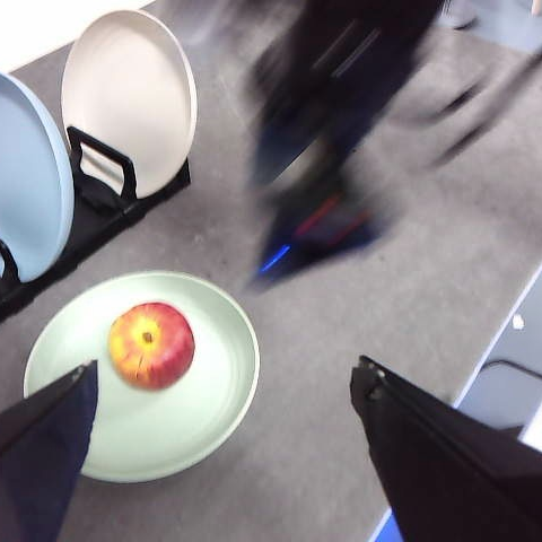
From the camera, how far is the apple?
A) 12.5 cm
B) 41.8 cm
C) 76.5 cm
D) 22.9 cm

B

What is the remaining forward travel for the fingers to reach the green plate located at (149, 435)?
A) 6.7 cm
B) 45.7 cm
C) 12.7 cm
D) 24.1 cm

D

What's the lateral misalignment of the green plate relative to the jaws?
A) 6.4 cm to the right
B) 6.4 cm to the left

B

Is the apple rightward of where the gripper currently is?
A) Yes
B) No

B

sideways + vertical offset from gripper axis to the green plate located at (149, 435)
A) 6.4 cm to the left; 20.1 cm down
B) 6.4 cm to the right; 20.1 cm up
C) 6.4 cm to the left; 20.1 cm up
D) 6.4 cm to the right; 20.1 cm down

A

